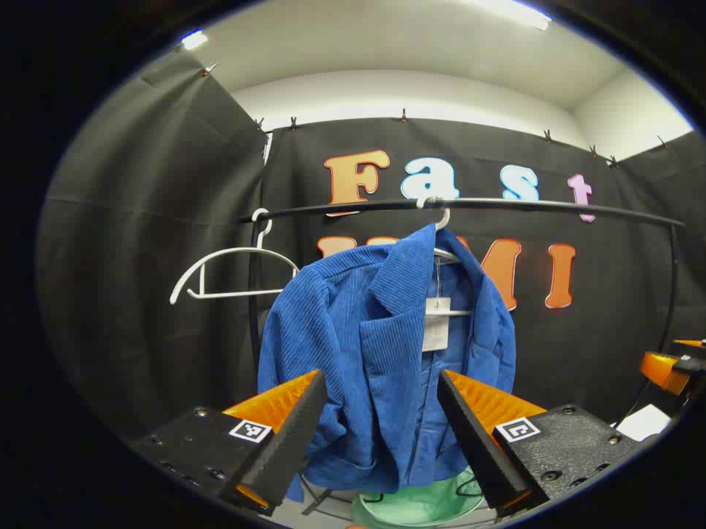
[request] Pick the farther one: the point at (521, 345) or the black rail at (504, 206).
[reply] The point at (521, 345) is the more distant one.
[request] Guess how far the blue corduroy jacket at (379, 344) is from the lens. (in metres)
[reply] It's 0.253m away.
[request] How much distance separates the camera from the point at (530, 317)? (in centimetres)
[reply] Roughly 67.9cm from the viewpoint.
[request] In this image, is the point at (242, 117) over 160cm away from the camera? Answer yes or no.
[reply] No
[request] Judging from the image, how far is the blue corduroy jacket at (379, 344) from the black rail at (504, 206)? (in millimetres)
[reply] Approximately 268mm.
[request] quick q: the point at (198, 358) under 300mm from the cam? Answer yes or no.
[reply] No
